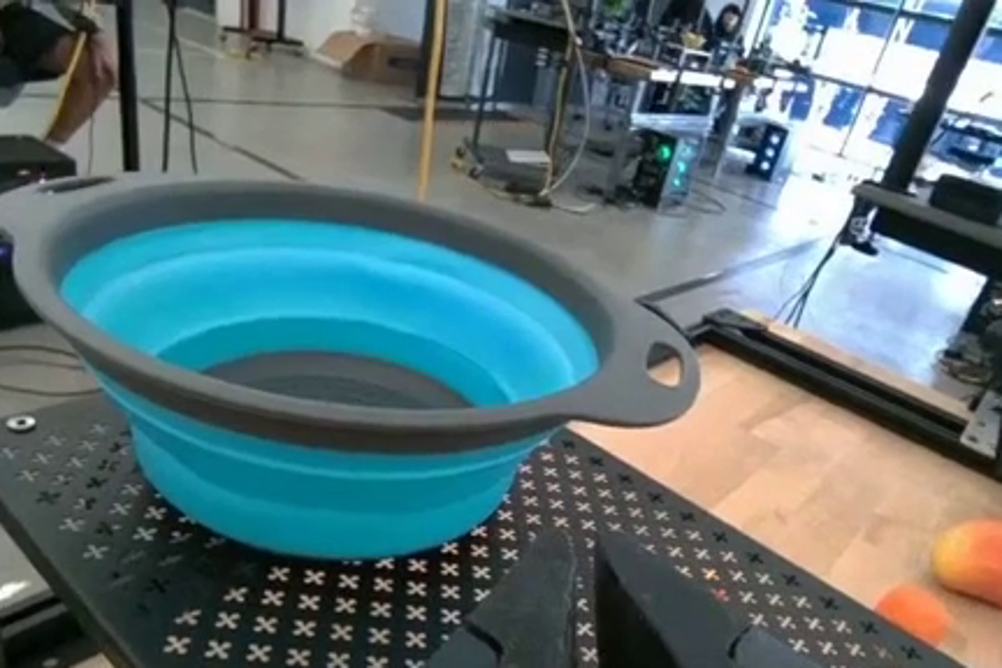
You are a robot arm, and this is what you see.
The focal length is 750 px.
Query: Which is wider when you consider the real objects, the long red-orange fruit at [1000, 564] or the blue bowl at [325, 337]? Format: JSON
Result: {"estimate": "blue bowl"}
Query: Versus the long red-orange fruit at [1000, 564], is the blue bowl at [325, 337] further right or further left in the image? Format: JSON
Result: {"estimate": "left"}
Query: To get the blue bowl at [325, 337] onto the long red-orange fruit at [1000, 564], is the required image direction down or up? Format: JSON
Result: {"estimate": "down"}
Query: Thinking about the long red-orange fruit at [1000, 564], would the blue bowl at [325, 337] need to go farther away from the camera or closer to the camera to end up in the same spot? Format: JSON
Result: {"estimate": "farther"}
